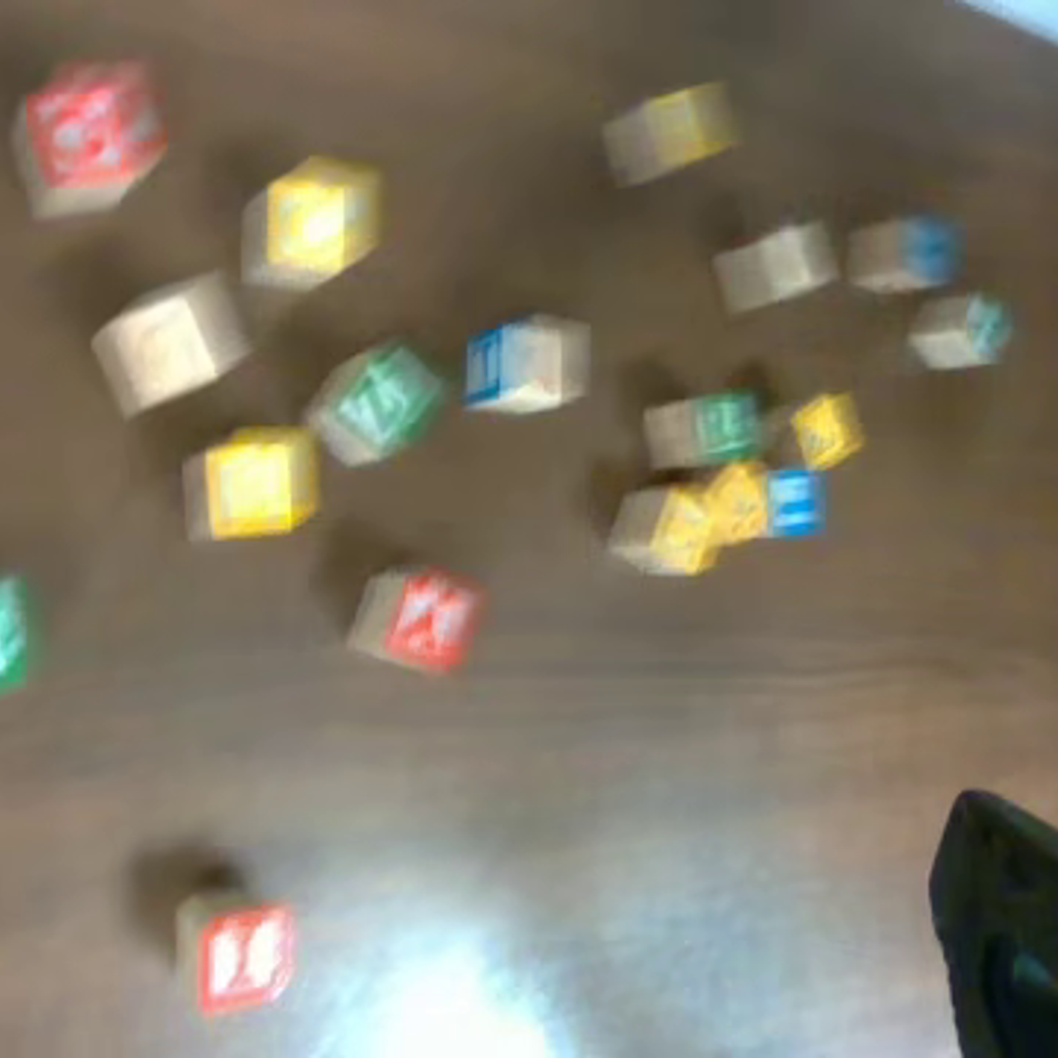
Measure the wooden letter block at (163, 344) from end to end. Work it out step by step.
Real span ≈ 5.5 cm
Endpoints: (104, 370), (237, 314)
Apparent span = sqrt((237 - 104)^2 + (370 - 314)^2) = 144 px
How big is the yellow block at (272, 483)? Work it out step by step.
Real span ≈ 3.9 cm
Endpoints: (207, 483), (315, 483)
Apparent span = 315 - 207 = 108 px
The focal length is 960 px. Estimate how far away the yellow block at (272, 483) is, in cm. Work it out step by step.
Distance from the camera = focal length * real span / apparent span = 960 * 3.9 / 108 = 34.7 cm
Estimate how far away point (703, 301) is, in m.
0.480
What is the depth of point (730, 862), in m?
0.484
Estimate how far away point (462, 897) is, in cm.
41.1
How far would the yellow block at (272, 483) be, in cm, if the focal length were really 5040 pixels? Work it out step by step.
Distance from the camera = focal length * real span / apparent span = 5040 * 3.9 / 108 = 182.0 cm
